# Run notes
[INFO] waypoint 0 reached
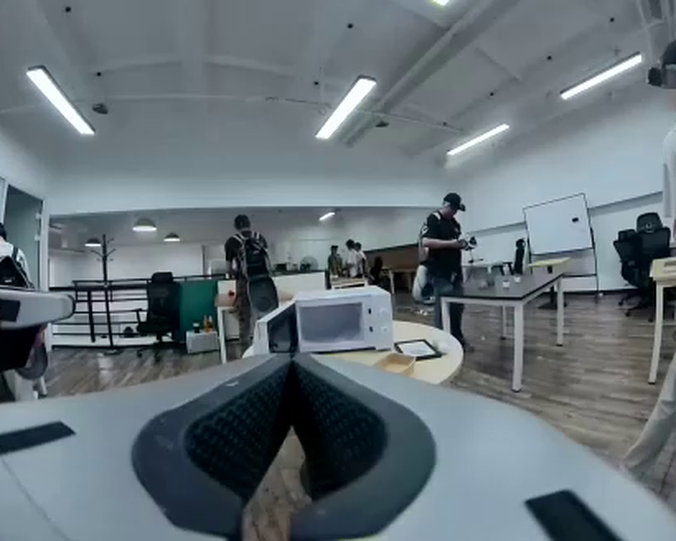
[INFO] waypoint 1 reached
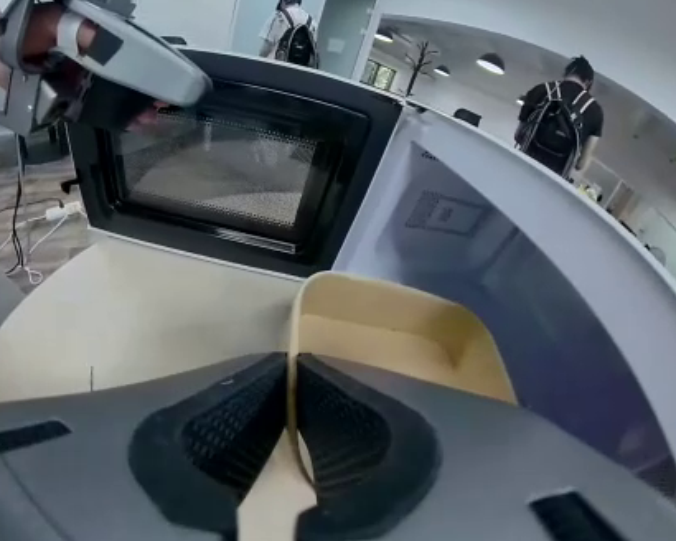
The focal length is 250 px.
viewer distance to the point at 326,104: 0.6 feet
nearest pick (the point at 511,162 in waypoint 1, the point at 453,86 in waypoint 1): the point at 511,162 in waypoint 1
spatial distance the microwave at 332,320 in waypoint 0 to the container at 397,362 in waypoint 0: 1.5 feet
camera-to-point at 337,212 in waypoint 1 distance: 0.9 feet
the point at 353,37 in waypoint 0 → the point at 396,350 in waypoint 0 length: 10.6 feet
